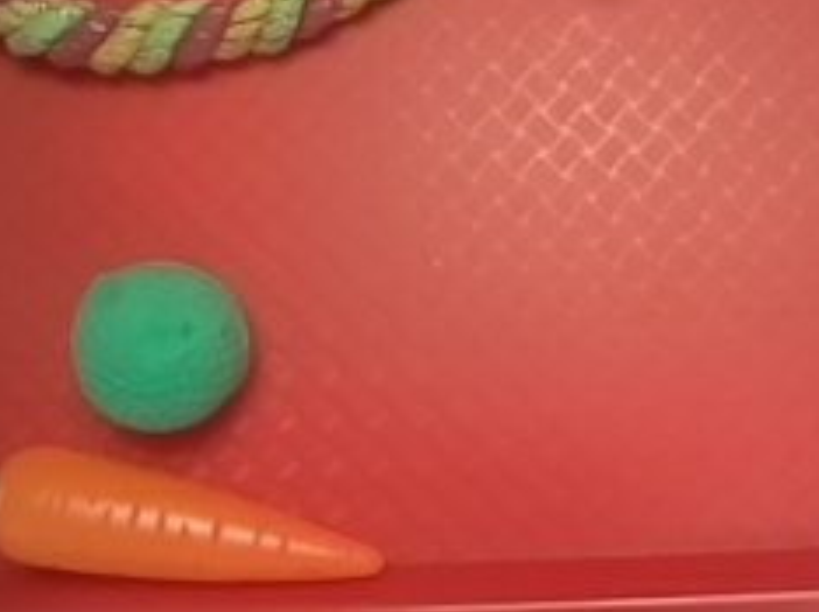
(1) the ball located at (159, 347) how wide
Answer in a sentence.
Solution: A grasp on the ball located at (159, 347) requires a jaw opening of about 0.04 meters.
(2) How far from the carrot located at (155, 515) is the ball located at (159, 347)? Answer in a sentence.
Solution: As the crow flies, the ball located at (159, 347) to the carrot located at (155, 515) is 0.04 meters.
